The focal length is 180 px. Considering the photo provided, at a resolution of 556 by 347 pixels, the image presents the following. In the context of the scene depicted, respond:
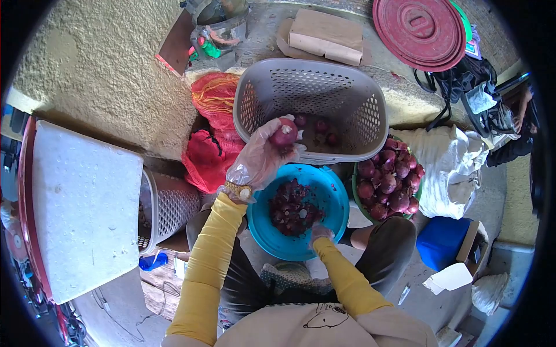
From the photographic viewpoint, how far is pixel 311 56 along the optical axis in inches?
20.51

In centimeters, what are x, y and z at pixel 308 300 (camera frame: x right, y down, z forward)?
(8.6, 29.3, 33.3)

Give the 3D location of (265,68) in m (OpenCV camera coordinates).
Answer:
(-0.019, -0.349, 0.517)

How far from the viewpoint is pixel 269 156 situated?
1.124 feet

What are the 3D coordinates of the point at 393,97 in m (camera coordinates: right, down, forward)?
(0.490, -0.306, 0.544)

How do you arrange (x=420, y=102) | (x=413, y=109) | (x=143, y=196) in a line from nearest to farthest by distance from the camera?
(x=420, y=102) < (x=413, y=109) < (x=143, y=196)

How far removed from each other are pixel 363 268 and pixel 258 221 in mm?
447

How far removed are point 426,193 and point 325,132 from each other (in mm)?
574

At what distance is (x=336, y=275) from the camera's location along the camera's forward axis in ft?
1.18

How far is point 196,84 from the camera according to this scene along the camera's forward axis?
1.881 ft

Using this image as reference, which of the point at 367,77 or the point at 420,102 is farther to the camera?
the point at 420,102

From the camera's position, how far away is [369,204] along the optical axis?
54.3 cm

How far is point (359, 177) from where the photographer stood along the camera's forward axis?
0.54m

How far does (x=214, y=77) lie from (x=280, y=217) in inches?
25.19

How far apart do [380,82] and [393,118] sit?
0.947ft

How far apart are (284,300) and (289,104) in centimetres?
74.9

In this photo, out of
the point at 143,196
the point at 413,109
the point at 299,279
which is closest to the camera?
the point at 299,279

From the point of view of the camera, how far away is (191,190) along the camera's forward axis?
2.529 feet

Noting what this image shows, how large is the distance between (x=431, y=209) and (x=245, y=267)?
0.84 metres

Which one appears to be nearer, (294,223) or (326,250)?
(326,250)

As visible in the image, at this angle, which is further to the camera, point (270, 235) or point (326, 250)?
point (270, 235)

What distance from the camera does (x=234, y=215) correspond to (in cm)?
30.5

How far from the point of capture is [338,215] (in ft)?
2.28
